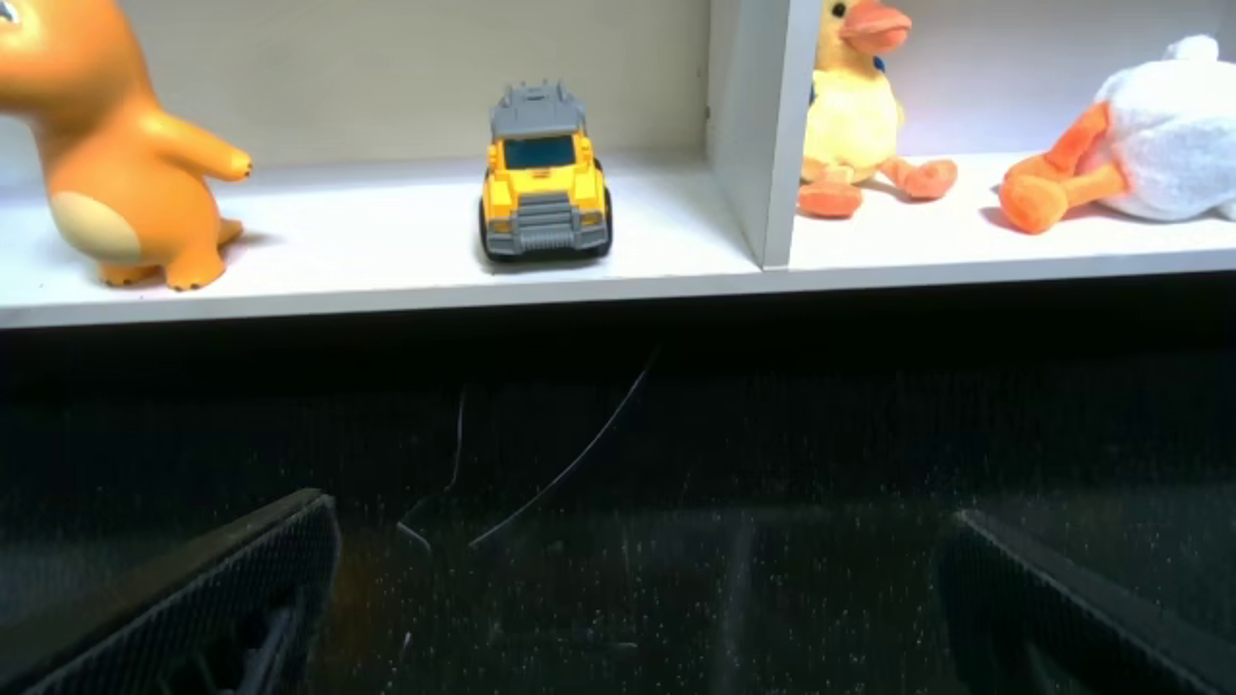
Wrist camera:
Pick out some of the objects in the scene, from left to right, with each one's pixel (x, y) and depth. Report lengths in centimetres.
1. orange dinosaur figurine: [124, 176]; 26.5 cm
2. yellow toy truck: [545, 190]; 27.2 cm
3. yellow duck plush toy: [854, 118]; 33.5 cm
4. white plush toy: [1157, 141]; 29.3 cm

